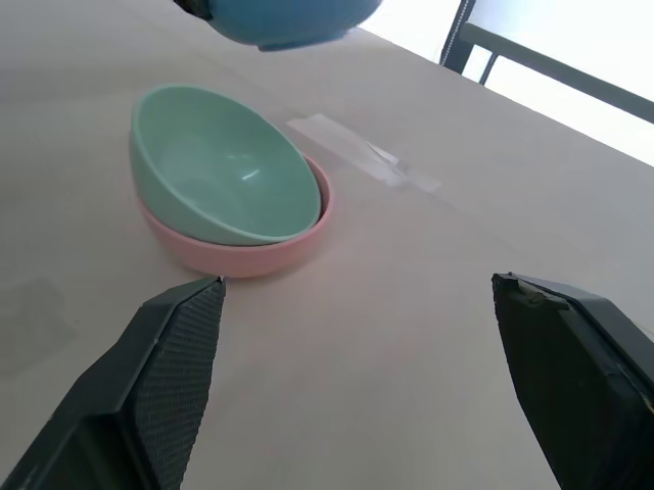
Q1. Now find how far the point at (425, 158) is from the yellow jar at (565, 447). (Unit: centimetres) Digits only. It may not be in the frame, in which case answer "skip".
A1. skip

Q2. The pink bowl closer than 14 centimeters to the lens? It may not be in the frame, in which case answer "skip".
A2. no

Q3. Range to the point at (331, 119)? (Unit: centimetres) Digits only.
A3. 49.3

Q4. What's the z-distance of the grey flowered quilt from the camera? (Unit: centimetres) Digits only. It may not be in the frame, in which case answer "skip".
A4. skip

